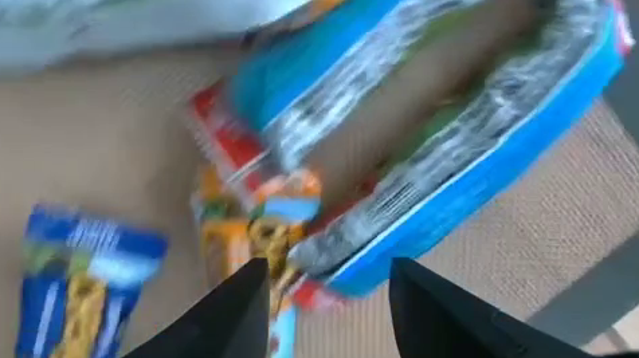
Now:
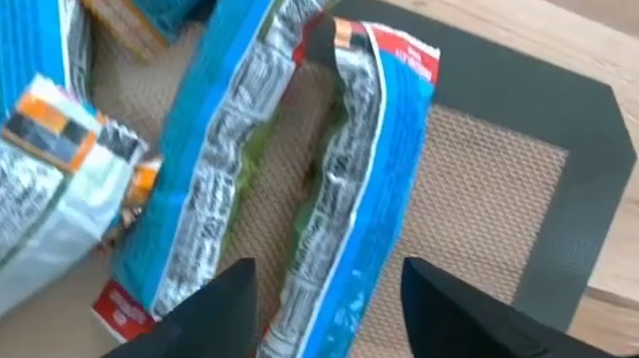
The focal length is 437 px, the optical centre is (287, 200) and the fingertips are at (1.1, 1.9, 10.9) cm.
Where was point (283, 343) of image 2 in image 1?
[363, 226]
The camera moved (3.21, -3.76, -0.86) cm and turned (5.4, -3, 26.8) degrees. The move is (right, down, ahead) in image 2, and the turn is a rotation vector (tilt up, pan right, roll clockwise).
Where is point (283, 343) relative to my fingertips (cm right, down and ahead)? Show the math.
Match in image 1: (363, 226)
Lens distortion: small
Corrected for the turn = (363, 226) rotated by (-5.4, 3, -26.8) degrees = (400, 223)
Parallax in y = 223 - 343 = -120 px
Pixels from centre = 223 - 200 = 23 px
Depth = (focal length * move down - pixels from centre * move ahead) / parallax = (437 * (-3.76) - 23 * (-0.86)) / (-120) = (-1643.12 - (-19.78)) / (-120) = -1623.34 / (-120) = 13.5 cm
Right of the camera = (x - centre x) * depth / focal length = (283 - 287) * 13.5 / 437 = -0.1 cm
Down from the camera = (y - centre y) * depth / focal length = (343 - 200) * 13.5 / 437 = 4.4 cm
Offset = (right, down, depth) - fingertips = (-0.1, 4.4, 13.5) - (1.1, 1.9, 10.9) = (-1.2, 2.5, 2.6) cm
Would the fingertips close on that exact spot? no
